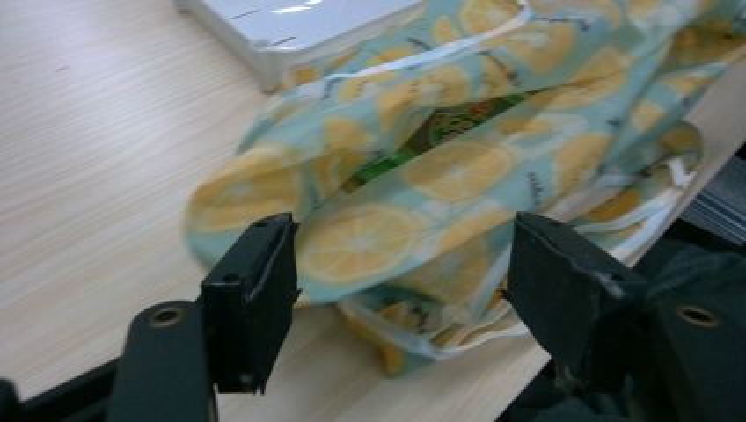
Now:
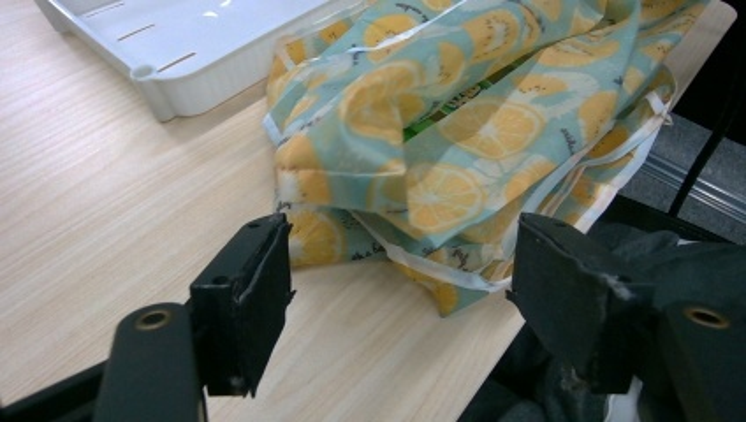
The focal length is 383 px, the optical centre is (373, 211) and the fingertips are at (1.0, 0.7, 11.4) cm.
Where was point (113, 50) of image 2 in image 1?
[231, 25]
